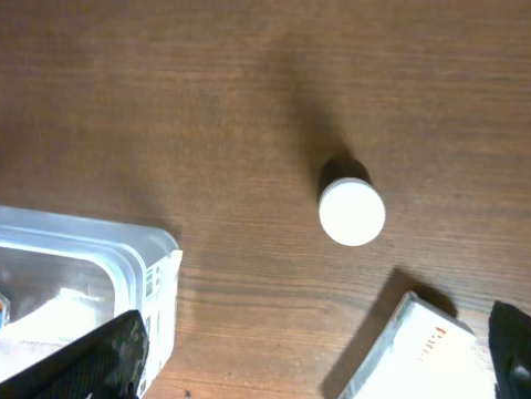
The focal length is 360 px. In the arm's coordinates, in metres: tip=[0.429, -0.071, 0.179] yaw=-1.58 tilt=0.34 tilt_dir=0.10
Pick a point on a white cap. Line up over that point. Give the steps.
White cap: pixel (352, 206)
Where the gripper would land: (313, 220)
Gap right in the picture ~ 0.020 m
Gap up in the picture ~ 0.024 m
Picture right, in the arm's axes = (cos(yaw), sin(yaw)) = (cos(-1.58), sin(-1.58)) = (-0.009, -1.000)
Picture up, in the arm's axes = (-sin(yaw), cos(yaw)) = (1.000, -0.009)
Move = gap right * picture right + gap up * picture up = 0.020 * (-0.009, -1.000) + 0.024 * (1.000, -0.009) = (0.024, -0.020) m
New position = tip + move = (0.429, -0.071) + (0.024, -0.020) = (0.453, -0.091) m
Distance to move = sqrt(0.024**2 + (-0.020)**2) = 0.031 m
Already lined up (within 0.02 m)? 0.031 >= 0.02, so no
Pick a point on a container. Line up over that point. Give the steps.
Container: pixel (79, 269)
Where the gripper would land: (313, 220)
Gap right in the picture ~ -0.196 m
Gap up in the picture ~ -0.044 m
Picture right, in the arm's axes = (cos(yaw), sin(yaw)) = (cos(-1.58), sin(-1.58)) = (-0.009, -1.000)
Picture up, in the arm's axes = (-sin(yaw), cos(yaw)) = (1.000, -0.009)
Move = gap right * picture right + gap up * picture up = -0.196 * (-0.009, -1.000) + (-0.044) * (1.000, -0.009) = (-0.042, 0.196) m
New position = tip + move = (0.429, -0.071) + (-0.042, 0.196) = (0.387, 0.125) m
Distance to move = sqrt((-0.042)**2 + 0.196**2) = 0.200 m
Already lined up (within 0.02 m)? 0.200 >= 0.02, so no
